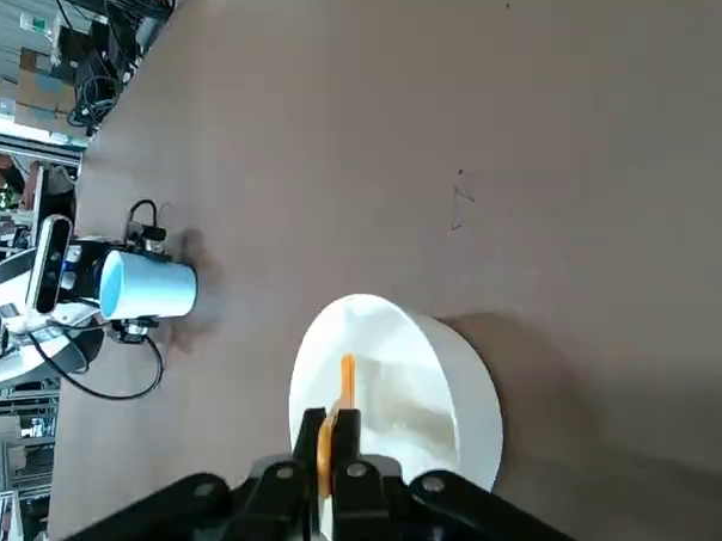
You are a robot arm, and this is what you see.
which one is more distant the brush at pixel <347, 382> or the point at <673, 247>
Reply in plain English.
Answer: The brush at pixel <347, 382>.
When you look at this photo, can you tell me which of the two, the plate at pixel <426, 392> or the point at <214, 481>, is positioned farther away from the camera that took it? Reply in plain English.
Answer: The plate at pixel <426, 392> sits farther back.
From where the camera is, is the point at <603, 214> the more distant one compared to the point at <346, 492>? Write 1 for yes and 0 for no.
Answer: 1
What's the depth to the point at <519, 43> in mm? Roughly is fine. Reply in plain English.
Answer: Estimated at 212 millimeters.
Give the depth of the point at <426, 129> relative to the camera. (in mm) Roughly is fine. Reply in plain English.
Answer: Somewhere near 256 millimeters.
i need the depth for the point at <304, 146>
(in mm) Roughly is fine. Reply in plain English.
Answer: 360 millimeters.
